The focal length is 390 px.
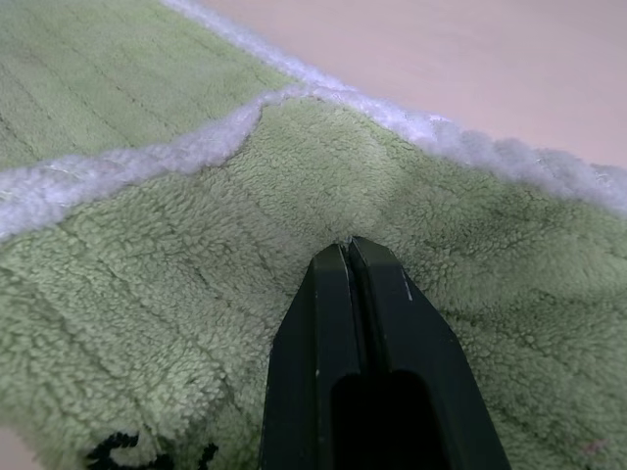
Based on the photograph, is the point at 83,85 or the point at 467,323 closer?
the point at 467,323

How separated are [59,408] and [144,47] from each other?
126mm

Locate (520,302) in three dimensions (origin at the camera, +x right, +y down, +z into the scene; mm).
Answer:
(46, 15, 83)

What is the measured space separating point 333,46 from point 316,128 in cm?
5.1

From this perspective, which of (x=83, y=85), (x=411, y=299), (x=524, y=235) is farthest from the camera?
(x=83, y=85)

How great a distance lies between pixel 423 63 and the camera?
0.142 m

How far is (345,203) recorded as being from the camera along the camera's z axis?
10.2 centimetres

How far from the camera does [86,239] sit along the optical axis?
84 mm

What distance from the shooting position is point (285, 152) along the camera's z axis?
110 millimetres

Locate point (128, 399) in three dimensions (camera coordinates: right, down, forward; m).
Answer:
(-0.032, 0.029, 0.068)

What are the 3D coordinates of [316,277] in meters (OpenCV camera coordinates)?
(0.002, 0.008, 0.075)

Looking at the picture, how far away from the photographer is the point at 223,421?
0.070 metres

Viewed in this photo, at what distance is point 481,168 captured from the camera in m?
0.102

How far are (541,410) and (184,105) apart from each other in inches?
4.70

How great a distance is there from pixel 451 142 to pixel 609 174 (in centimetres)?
3.8

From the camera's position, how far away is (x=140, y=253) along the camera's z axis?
0.278 ft

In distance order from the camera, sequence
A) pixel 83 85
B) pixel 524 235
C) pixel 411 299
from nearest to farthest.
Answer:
pixel 411 299
pixel 524 235
pixel 83 85

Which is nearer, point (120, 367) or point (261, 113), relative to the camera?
point (120, 367)

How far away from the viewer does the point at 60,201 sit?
8.8 cm

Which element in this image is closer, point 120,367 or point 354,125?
point 120,367

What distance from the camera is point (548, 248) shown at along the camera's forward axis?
0.292ft

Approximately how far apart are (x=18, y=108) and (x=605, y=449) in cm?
16.8
